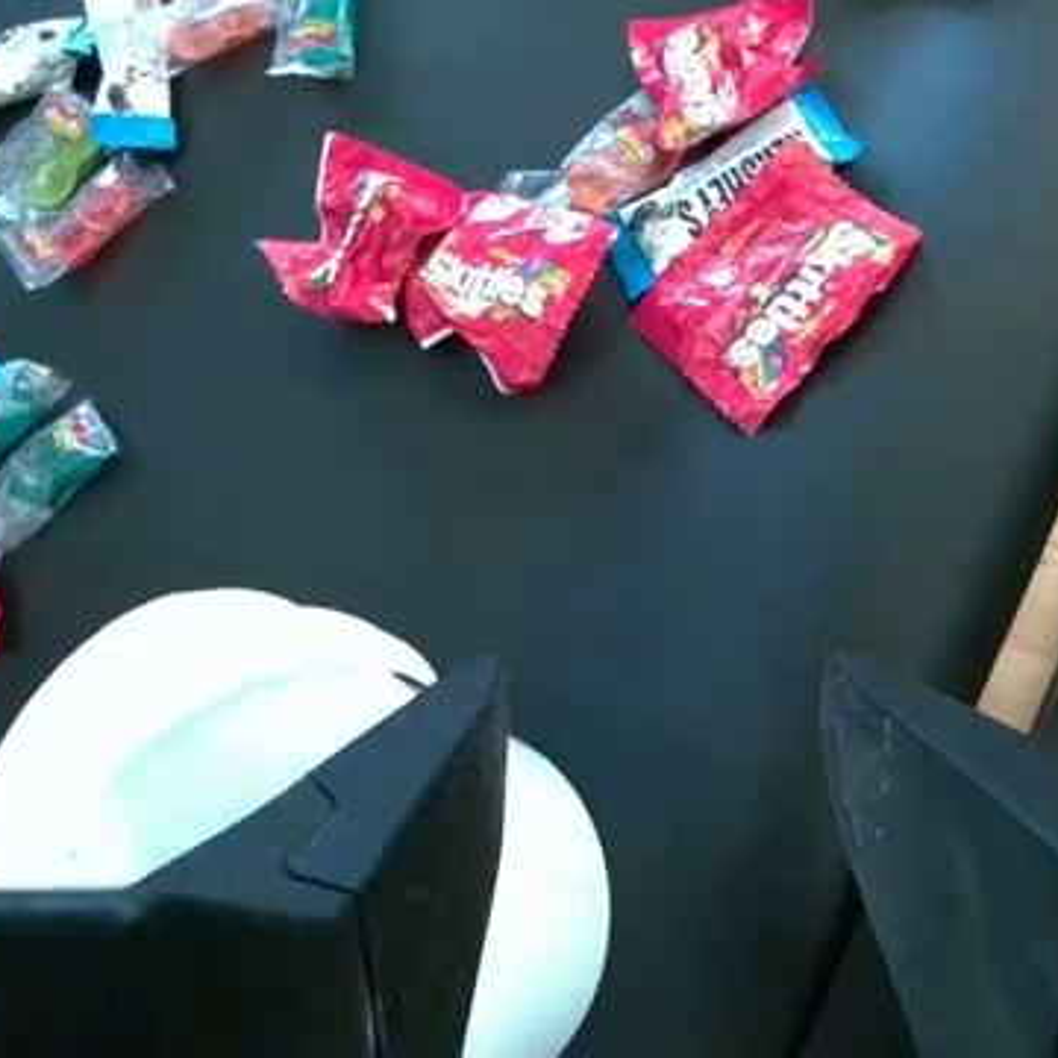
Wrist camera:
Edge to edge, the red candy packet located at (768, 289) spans 8.0cm.
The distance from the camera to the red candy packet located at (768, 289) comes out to 31.3cm.
